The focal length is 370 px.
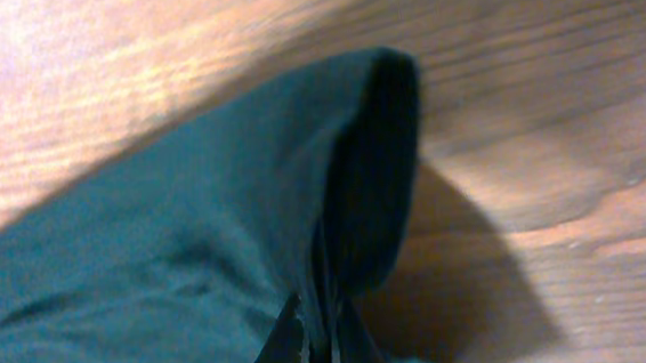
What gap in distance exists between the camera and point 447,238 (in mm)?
154

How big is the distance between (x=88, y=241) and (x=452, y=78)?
19.1 cm

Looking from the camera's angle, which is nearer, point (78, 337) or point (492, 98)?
point (492, 98)

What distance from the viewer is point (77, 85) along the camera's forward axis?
18.7 centimetres

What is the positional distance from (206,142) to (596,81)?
0.157 m

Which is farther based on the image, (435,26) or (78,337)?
(78,337)

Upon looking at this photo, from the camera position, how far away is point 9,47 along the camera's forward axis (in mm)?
193

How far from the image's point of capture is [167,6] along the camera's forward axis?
0.555 ft

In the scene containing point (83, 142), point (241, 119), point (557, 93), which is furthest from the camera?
point (83, 142)

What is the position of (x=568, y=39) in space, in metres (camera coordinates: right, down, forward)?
(0.089, -0.051, 0.134)

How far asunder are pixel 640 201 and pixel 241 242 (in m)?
0.158

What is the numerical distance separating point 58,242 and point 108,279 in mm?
37

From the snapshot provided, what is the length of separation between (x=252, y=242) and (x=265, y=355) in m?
0.106

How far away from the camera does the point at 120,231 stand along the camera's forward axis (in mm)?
183

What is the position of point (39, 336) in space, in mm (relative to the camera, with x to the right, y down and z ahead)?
(-163, 89, 209)

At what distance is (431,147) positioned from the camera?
0.492 ft

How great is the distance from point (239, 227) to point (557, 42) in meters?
0.146

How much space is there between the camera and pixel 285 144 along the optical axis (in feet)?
0.516

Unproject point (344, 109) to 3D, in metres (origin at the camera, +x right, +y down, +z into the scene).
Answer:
(0.008, -0.029, 0.149)

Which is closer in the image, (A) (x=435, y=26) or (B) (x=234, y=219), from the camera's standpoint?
(A) (x=435, y=26)

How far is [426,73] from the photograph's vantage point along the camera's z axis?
14.7cm

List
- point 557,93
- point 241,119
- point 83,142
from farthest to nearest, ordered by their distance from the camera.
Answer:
point 83,142 > point 241,119 > point 557,93

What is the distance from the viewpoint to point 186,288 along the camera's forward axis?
7.02 inches
